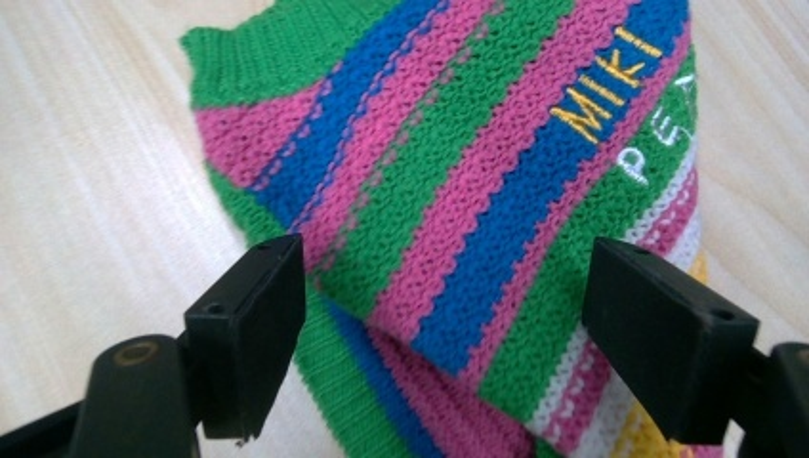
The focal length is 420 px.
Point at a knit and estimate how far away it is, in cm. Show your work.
Pixel: (470, 138)
Edge pixels: (243, 228), (699, 228)
Size in pixels = 699 - 243 = 456 px
True size ≈ 10.8 cm
Distance from the camera = focal length × true size / size in pixels = 420 × 10.8 / 456 = 9.9 cm
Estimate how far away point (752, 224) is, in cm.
12.7
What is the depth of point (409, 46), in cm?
11.8
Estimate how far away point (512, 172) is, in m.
0.10
